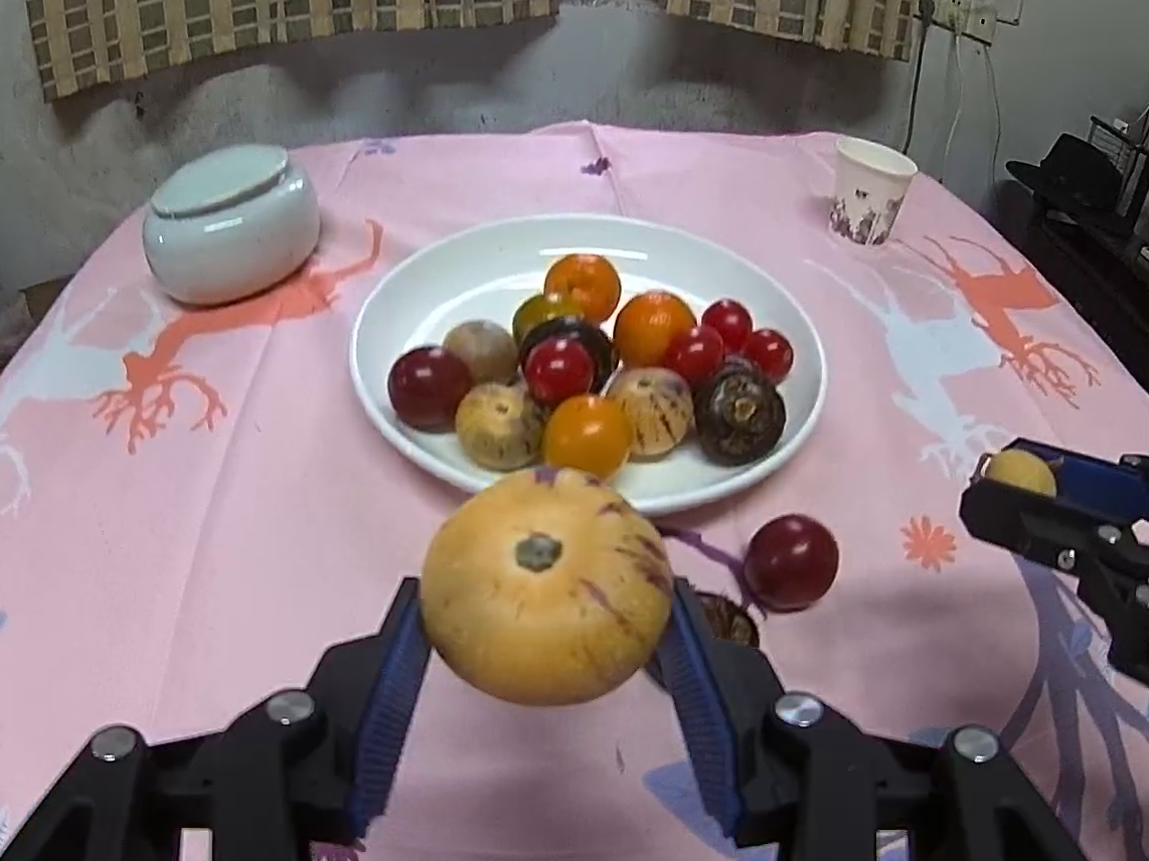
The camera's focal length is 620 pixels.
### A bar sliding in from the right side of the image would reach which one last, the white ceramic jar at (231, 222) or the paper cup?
The white ceramic jar.

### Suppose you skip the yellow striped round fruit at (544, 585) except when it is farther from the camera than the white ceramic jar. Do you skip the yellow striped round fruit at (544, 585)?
Yes.

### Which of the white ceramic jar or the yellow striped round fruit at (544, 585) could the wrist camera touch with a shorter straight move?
The yellow striped round fruit.

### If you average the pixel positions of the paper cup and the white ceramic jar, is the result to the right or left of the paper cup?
Left.

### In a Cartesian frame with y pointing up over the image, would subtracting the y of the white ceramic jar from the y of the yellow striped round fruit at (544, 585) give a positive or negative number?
Negative.

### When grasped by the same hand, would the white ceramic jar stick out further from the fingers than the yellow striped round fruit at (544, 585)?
Yes.

